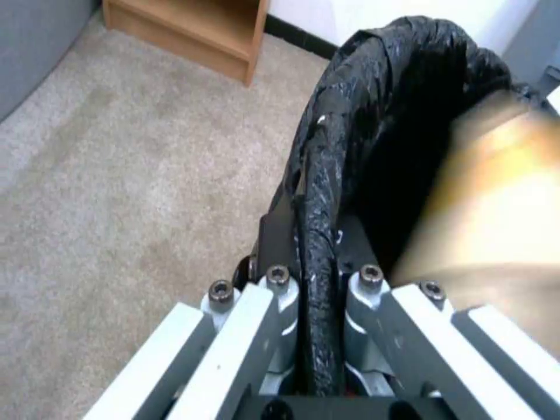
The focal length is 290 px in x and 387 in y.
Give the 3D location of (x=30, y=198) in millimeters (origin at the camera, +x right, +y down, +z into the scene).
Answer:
(-397, -14, 448)

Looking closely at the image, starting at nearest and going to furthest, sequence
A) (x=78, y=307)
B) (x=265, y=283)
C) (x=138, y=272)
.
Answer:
(x=265, y=283)
(x=78, y=307)
(x=138, y=272)

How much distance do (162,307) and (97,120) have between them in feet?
1.140

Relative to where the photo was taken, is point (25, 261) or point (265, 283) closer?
point (265, 283)

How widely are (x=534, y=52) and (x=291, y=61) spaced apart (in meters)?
0.756

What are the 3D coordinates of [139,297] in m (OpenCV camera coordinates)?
(-0.210, 0.098, 0.423)

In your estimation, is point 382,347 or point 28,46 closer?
point 382,347

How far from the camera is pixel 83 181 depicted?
49.3 centimetres

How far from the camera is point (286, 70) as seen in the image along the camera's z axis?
3.046ft

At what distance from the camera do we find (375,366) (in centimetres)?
8.5

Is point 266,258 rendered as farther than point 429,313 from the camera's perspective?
Yes

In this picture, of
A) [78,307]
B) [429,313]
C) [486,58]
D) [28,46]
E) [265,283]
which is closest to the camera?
[429,313]

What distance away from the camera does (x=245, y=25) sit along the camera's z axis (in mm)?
849

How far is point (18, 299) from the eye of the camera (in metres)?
0.374

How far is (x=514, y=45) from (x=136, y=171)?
1202 mm

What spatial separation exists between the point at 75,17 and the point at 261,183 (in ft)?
1.712

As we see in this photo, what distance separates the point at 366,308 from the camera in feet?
0.262

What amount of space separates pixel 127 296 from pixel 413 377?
0.441 meters

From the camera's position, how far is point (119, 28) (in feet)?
2.481

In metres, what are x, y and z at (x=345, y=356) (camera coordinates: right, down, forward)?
(0.020, 0.034, 0.089)

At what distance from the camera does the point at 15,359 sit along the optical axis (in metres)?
0.341

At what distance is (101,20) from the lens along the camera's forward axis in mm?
753

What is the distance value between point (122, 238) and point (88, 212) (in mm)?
68
